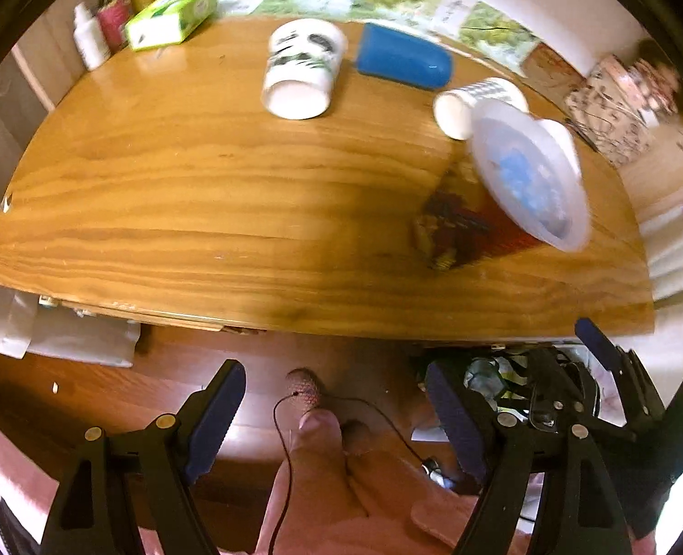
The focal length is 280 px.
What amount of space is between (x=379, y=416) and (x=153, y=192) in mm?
917

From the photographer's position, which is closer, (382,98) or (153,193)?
(153,193)

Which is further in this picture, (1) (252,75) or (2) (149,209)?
(1) (252,75)

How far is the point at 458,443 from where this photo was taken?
7.5 cm

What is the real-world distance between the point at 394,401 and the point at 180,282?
34.59 inches

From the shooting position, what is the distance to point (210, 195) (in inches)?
7.52

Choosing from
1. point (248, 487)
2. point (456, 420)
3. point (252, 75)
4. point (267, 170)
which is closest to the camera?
point (456, 420)

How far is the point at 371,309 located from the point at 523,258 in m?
0.173

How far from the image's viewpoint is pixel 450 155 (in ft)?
0.813

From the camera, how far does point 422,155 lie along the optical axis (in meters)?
0.239

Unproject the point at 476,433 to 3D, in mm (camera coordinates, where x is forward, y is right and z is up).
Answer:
(66, 40, -45)

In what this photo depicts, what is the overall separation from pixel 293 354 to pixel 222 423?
0.822 metres

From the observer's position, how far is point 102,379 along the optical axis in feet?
2.262

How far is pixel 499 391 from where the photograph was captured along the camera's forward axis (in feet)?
2.225

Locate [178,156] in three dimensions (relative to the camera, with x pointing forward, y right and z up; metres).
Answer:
(0.194, -0.138, 0.105)

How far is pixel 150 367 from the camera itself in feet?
2.467

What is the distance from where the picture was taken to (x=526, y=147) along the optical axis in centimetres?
11.9

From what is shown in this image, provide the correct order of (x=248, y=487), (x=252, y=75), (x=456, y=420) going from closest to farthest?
(x=456, y=420), (x=252, y=75), (x=248, y=487)

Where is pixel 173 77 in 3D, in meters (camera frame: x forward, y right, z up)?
(0.219, -0.191, 0.237)

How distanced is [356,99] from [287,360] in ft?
2.577

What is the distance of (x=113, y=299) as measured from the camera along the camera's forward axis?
0.156 meters

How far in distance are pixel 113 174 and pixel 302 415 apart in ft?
2.553

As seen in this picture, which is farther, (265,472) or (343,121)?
(265,472)
